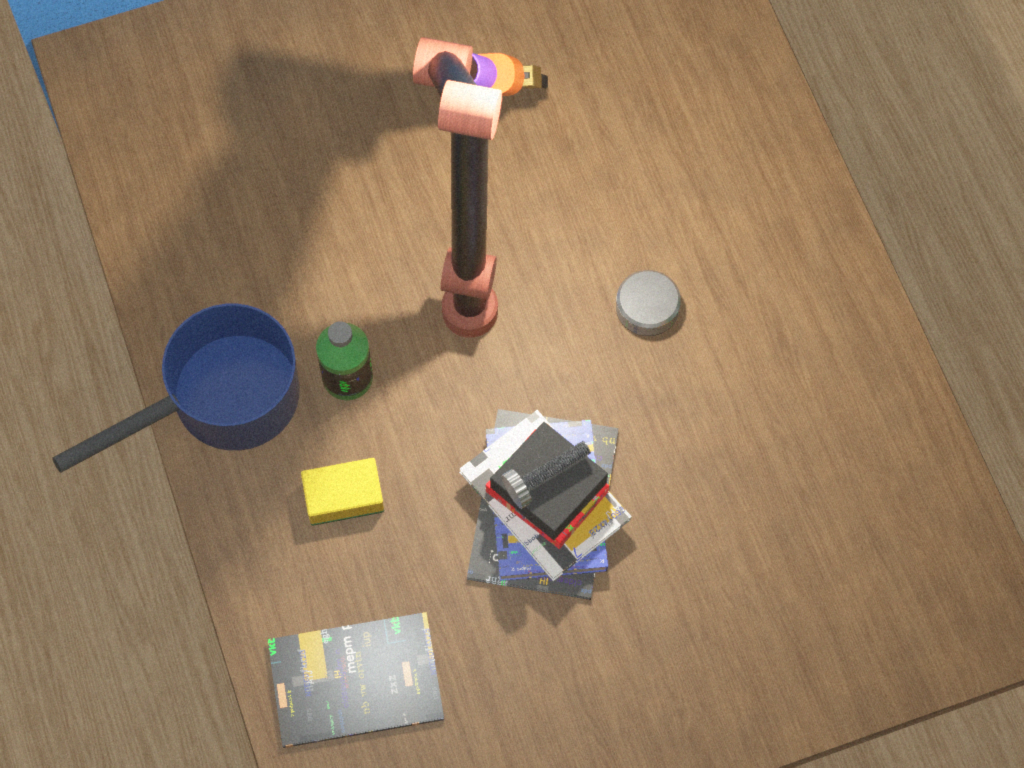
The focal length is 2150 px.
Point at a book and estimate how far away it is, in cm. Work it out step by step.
Location: (355, 680)
Edge pixels: (275, 693), (435, 666)
Span in pixels = √((435 - 275)² + (693 - 666)²) = 162 px
Actual span ≈ 20.1 cm
Distance from the camera = focal length × actual span / span in pixels = 2150 × 20.1 / 162 = 266.8 cm
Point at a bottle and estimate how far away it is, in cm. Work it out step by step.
Location: (344, 361)
Edge pixels: (319, 364), (369, 356)
Span in pixels = √((369 - 319)² + (364 - 356)²) = 51 px
Actual span ≈ 6.3 cm
Distance from the camera = focal length × actual span / span in pixels = 2150 × 6.3 / 51 = 265.6 cm
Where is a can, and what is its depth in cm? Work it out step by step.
Location: (648, 303)
Edge pixels: (648, 270), (648, 335)
Span in pixels = 335 - 270 = 65 px
Actual span ≈ 8.9 cm
Distance from the camera = focal length × actual span / span in pixels = 2150 × 8.9 / 65 = 294.4 cm
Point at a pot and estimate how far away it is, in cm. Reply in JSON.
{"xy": [217, 384], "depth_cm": 282.5}
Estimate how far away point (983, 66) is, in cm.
404.7
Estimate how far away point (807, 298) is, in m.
2.881
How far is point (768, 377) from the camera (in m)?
2.836
